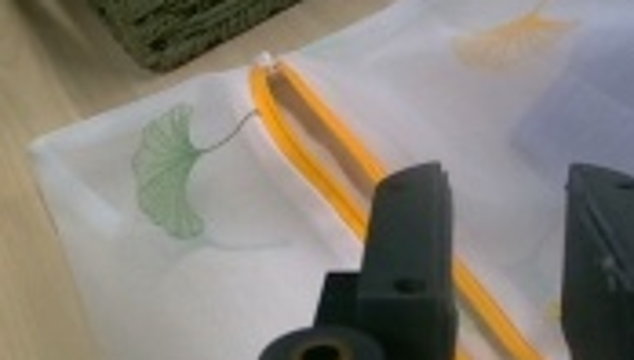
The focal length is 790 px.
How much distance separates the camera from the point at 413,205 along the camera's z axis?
0.095 meters

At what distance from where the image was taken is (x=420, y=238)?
86mm

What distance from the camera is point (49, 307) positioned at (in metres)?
0.277

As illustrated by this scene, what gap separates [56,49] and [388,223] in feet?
1.083

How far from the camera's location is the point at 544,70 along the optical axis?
249mm

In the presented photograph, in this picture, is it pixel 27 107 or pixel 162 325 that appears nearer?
pixel 162 325

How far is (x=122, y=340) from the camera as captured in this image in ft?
0.845

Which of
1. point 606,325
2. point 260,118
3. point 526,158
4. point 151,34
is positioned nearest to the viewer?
point 606,325

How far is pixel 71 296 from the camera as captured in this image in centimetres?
27.7

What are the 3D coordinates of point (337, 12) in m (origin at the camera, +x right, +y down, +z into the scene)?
(0.010, -0.074, 0.352)

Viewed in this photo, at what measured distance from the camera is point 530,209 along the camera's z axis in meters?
0.235

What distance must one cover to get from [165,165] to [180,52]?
6.9cm

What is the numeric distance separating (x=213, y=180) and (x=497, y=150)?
0.102 metres

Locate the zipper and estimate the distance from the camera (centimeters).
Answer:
[340,172], 27.1 centimeters

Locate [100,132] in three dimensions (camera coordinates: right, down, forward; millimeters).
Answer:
(-83, -19, 328)

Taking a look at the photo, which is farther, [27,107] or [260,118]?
[27,107]

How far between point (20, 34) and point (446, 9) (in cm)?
22.1

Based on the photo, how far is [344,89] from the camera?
11.59 inches
